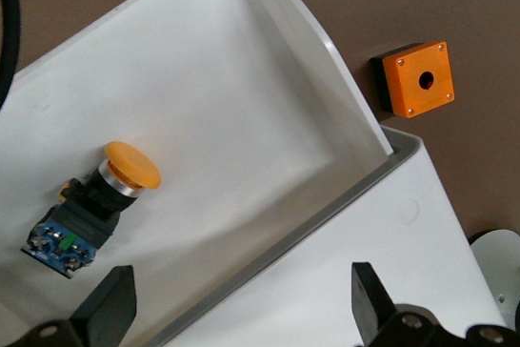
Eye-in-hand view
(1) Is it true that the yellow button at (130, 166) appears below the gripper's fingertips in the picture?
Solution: no
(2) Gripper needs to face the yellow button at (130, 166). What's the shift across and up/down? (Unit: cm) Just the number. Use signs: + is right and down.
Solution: [-7.9, -3.7]
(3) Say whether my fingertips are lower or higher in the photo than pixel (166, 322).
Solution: higher
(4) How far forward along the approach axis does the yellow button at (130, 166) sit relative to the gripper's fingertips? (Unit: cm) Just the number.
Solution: 7.6
